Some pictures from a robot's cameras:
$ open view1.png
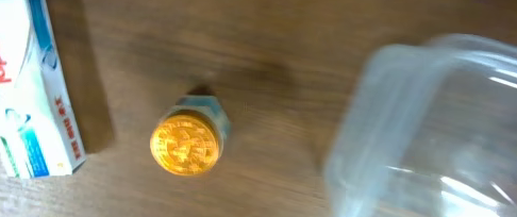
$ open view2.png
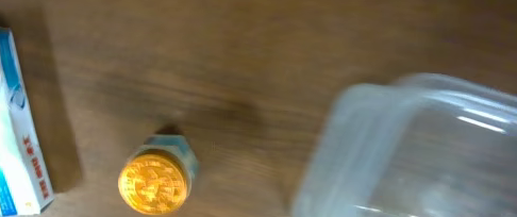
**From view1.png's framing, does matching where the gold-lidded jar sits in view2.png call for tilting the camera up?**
yes

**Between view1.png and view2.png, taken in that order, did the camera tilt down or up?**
up

